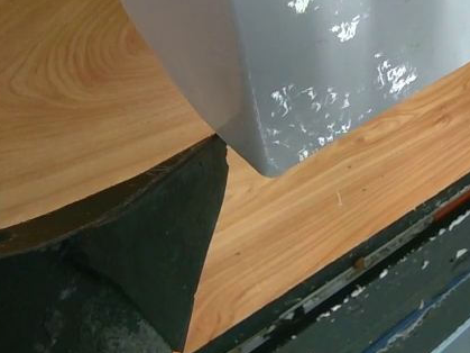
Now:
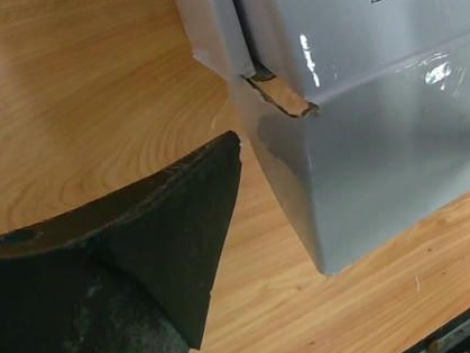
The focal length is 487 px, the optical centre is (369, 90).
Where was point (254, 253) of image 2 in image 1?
hidden
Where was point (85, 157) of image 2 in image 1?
out of view
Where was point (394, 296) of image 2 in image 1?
[317, 210]
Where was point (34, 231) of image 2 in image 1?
on the gripper
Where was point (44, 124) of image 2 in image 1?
out of view
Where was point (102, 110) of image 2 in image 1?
[4, 14]
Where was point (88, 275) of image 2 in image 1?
on the gripper
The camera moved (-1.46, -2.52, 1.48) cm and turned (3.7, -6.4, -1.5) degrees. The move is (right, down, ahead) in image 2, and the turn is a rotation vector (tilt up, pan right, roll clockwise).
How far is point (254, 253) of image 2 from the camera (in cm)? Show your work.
In image 1: hidden, so can't triangulate
Depth by eye ≈ 21.2 cm
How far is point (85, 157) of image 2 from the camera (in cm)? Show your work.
In image 1: out of view, so can't triangulate
Depth by eye ≈ 16.6 cm
